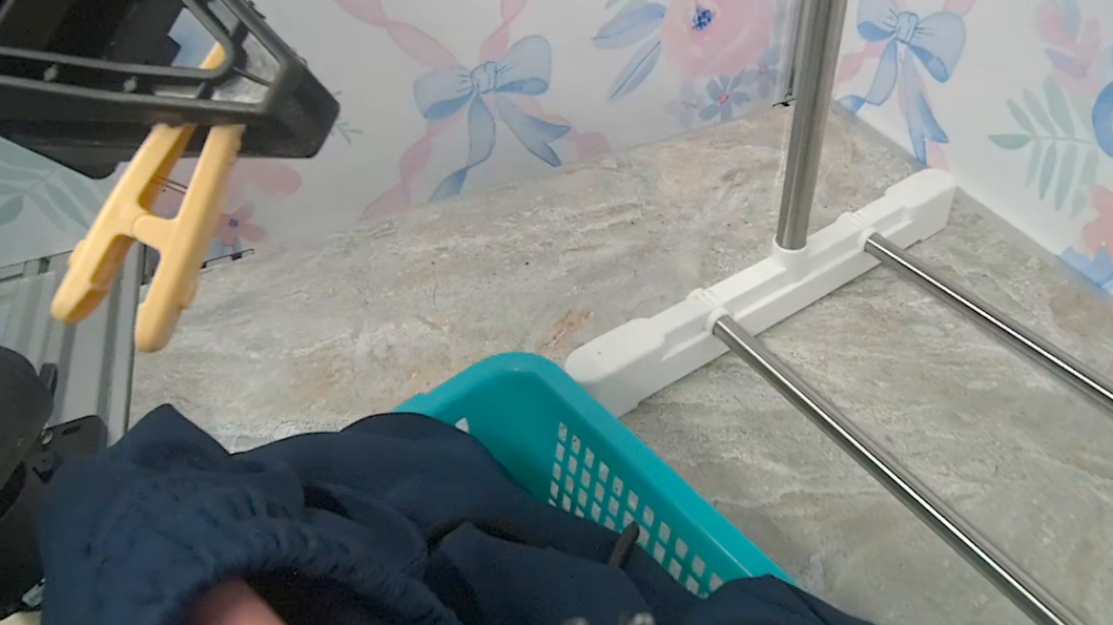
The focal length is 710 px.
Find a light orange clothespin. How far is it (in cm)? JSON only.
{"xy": [125, 224], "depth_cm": 15.5}
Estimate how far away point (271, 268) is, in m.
0.606
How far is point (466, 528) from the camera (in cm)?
25.2
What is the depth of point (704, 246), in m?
0.612
